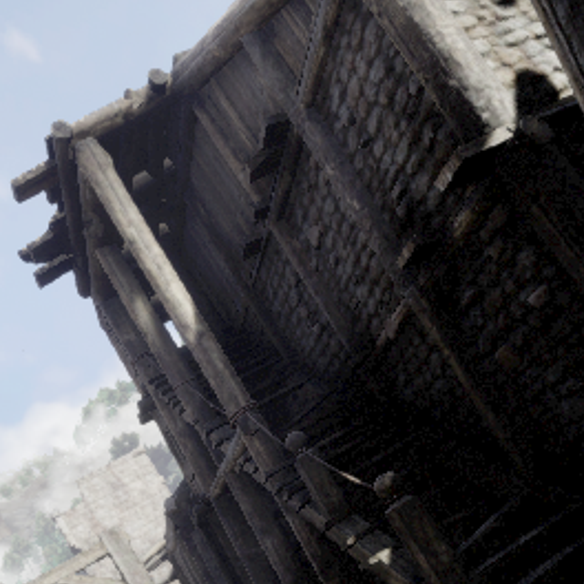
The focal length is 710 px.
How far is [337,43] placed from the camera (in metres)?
8.83

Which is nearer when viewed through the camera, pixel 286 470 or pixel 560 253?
pixel 560 253

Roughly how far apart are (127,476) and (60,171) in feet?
99.4

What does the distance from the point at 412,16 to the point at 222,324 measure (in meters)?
9.52

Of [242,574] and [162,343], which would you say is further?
[242,574]

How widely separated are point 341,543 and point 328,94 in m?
5.51

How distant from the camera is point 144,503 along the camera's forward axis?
39.1 m

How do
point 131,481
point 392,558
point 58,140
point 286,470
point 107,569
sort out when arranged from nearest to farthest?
point 392,558, point 286,470, point 58,140, point 107,569, point 131,481

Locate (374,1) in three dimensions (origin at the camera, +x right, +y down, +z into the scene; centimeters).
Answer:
(85, -272, 767)

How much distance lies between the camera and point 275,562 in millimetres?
11659

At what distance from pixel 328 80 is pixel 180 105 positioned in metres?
4.91

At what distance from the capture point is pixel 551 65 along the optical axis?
7461mm

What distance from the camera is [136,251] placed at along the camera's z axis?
11471 millimetres

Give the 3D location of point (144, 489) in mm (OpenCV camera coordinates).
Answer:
(-8341, 11350, 39499)

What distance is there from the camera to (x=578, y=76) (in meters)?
2.94

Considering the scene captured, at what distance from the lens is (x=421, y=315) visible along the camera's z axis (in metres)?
8.74

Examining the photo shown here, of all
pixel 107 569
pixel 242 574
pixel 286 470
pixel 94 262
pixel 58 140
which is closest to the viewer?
pixel 286 470

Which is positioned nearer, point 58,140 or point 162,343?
point 58,140

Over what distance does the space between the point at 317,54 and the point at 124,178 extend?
6.04m

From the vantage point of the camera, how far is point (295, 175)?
10925 mm

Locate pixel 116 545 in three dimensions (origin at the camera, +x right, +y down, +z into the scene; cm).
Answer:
(-242, 349, 941)

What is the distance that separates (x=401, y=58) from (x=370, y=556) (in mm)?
5312

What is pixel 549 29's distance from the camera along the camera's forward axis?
307cm
